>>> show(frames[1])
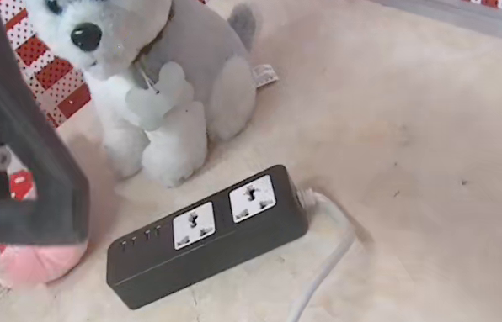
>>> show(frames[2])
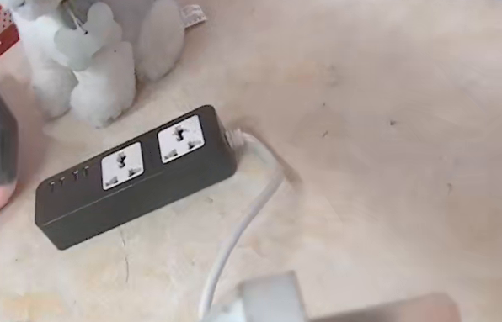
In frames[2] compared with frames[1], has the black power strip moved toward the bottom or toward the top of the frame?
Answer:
Toward the top
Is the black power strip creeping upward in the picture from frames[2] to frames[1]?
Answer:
No
